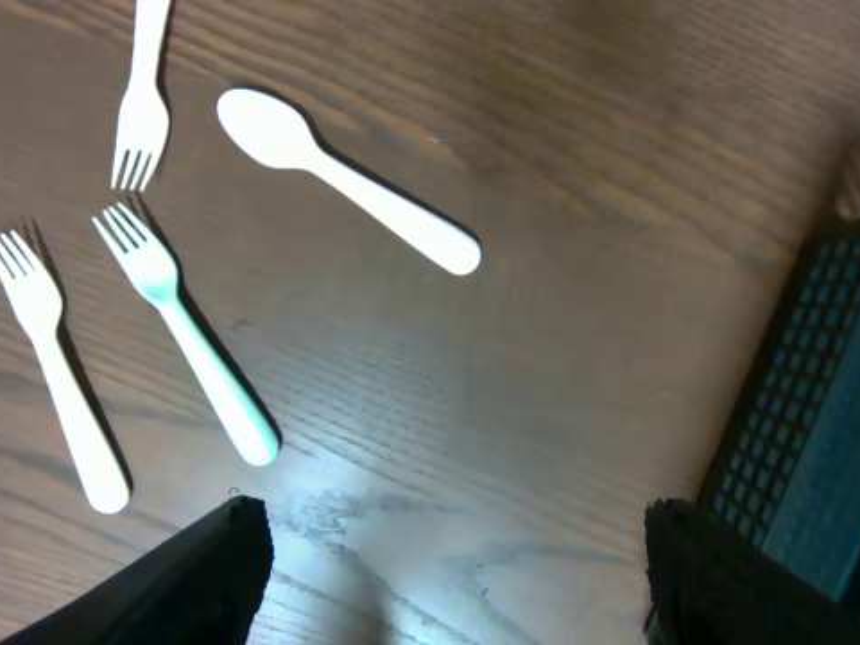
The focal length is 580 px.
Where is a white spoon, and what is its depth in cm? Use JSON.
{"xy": [352, 180], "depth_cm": 31.7}
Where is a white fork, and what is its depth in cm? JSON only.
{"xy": [54, 375], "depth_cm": 32.0}
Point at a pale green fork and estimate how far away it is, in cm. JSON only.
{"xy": [190, 350], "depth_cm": 32.0}
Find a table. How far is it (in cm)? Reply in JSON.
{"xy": [627, 251], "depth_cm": 32.7}
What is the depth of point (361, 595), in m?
0.338
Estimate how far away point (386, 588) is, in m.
0.338
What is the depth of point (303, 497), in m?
0.333
